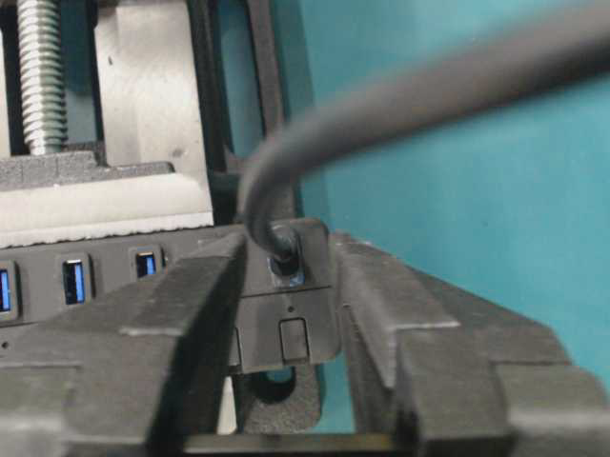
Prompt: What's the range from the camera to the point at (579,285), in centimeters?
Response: 25.7

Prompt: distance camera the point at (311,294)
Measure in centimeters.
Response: 18.9

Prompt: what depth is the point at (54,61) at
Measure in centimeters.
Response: 20.3

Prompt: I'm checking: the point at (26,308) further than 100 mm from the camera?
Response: yes

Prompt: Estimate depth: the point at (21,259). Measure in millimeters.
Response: 181

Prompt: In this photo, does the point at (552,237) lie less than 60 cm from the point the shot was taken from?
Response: yes

